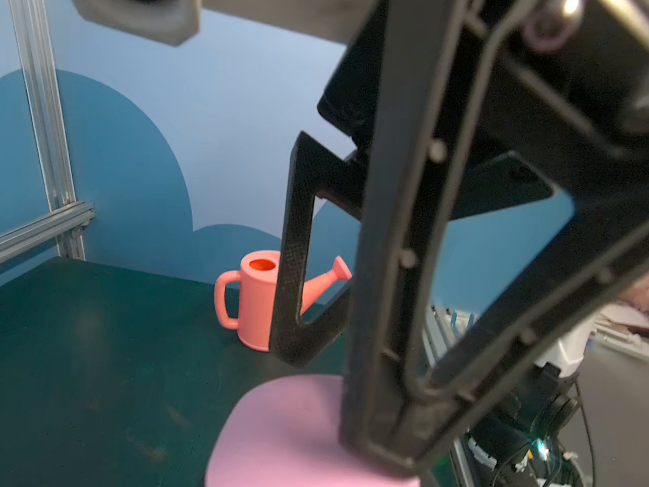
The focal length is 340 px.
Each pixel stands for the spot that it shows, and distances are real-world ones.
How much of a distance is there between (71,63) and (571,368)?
77.0cm

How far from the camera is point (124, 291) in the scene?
55.4cm

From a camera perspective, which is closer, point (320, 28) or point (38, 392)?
point (320, 28)

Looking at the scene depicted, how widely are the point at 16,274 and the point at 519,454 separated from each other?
75.9cm

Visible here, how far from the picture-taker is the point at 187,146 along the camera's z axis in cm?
56.6

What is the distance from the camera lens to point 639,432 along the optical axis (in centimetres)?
50.1

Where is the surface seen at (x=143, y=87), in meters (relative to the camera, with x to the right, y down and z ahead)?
(-0.292, -0.234, 0.535)

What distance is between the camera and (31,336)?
16.95 inches

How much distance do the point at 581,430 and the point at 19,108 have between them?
0.938 m

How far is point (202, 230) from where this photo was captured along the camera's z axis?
0.617 meters

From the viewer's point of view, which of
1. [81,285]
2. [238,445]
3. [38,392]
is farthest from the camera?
[81,285]

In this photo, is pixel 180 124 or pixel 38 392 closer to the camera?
pixel 38 392

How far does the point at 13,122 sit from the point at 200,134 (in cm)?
28.1

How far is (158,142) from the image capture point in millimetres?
565

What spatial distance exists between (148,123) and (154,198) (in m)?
0.119

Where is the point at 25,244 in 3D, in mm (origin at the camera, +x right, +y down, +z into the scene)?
(-467, 1, 501)

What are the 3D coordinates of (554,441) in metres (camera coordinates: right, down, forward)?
(0.261, 0.211, 0.395)

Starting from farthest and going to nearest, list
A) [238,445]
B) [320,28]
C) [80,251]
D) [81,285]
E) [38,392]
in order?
1. [80,251]
2. [81,285]
3. [38,392]
4. [320,28]
5. [238,445]

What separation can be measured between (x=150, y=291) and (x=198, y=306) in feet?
0.304

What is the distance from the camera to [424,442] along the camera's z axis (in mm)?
73

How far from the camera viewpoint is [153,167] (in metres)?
0.580

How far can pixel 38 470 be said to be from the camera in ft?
0.974

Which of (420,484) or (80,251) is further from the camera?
(80,251)
